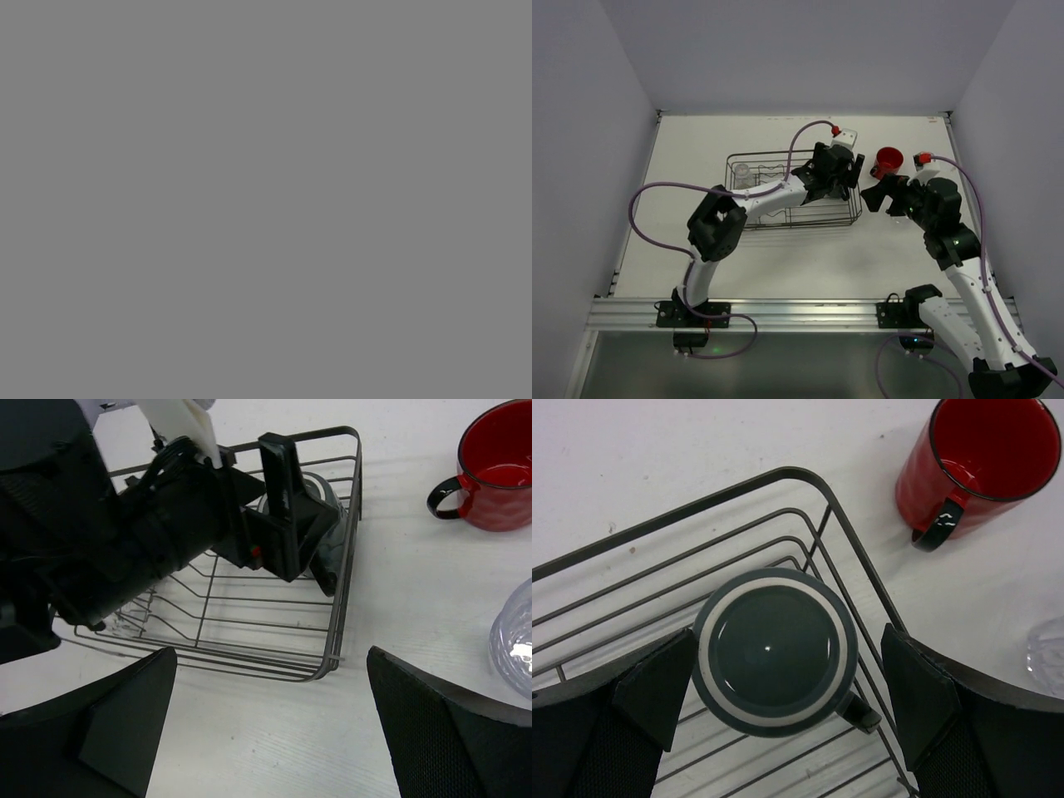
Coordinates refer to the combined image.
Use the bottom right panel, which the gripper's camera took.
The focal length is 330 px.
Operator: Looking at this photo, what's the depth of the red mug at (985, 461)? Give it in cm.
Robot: 25.5 centimetres
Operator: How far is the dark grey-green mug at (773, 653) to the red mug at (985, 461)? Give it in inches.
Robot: 9.1 inches
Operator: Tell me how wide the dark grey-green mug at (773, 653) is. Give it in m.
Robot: 0.077 metres
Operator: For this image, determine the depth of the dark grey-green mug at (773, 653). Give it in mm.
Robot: 155 millimetres
